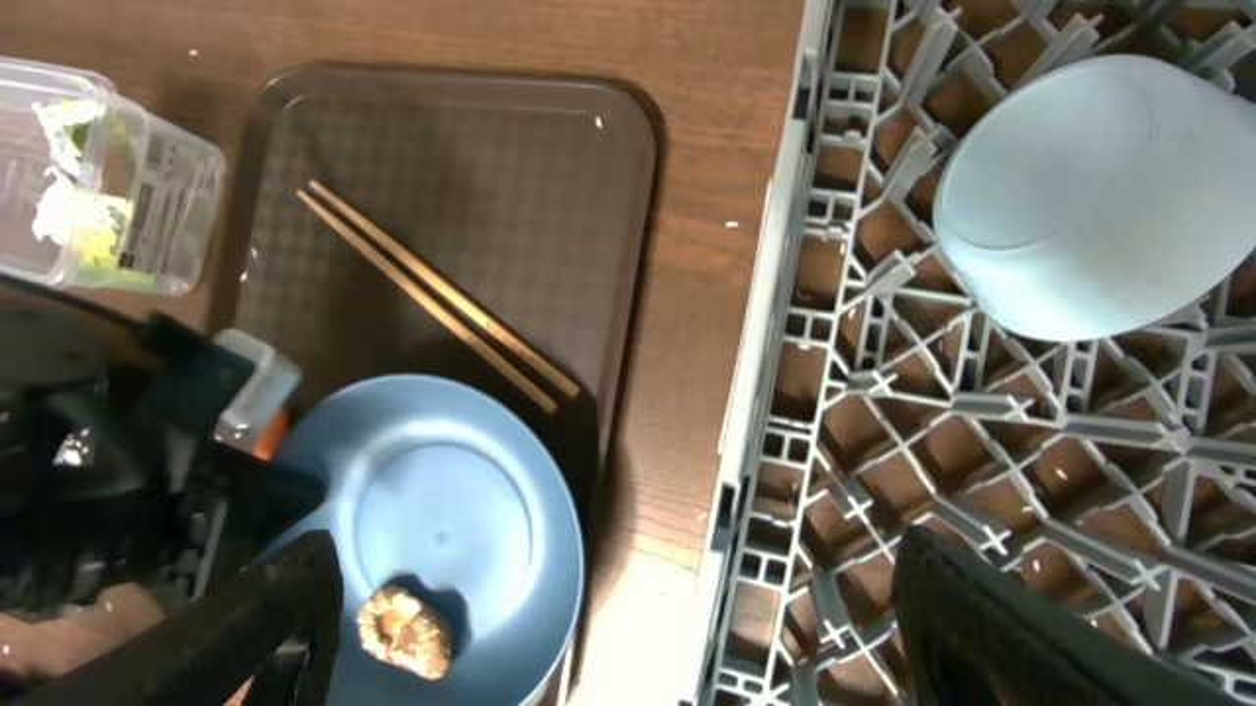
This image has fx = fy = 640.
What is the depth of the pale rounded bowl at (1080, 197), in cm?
25.5
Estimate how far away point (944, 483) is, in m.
0.336
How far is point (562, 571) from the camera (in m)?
0.359
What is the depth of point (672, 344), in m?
0.380
